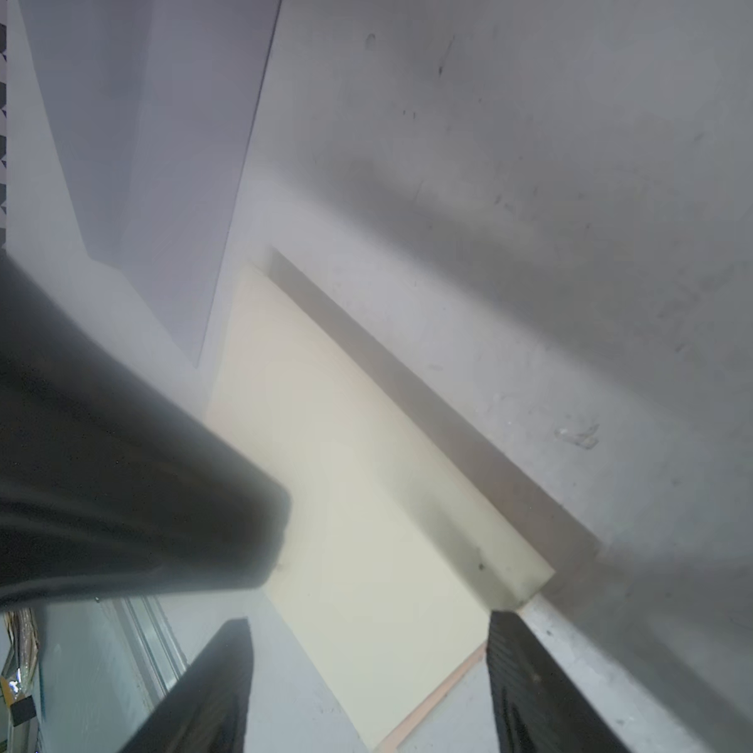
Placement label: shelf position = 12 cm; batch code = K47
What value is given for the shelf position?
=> The shelf position is given as 12 cm.
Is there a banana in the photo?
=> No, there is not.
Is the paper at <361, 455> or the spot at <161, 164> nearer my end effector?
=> The paper.
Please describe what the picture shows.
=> The picture shows a pale yellow, flat rectangular item on a marked, light grey surface, with dark gripper parts in the foreground and a pale lavender-grey panel at the upper left.
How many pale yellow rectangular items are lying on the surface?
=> One.
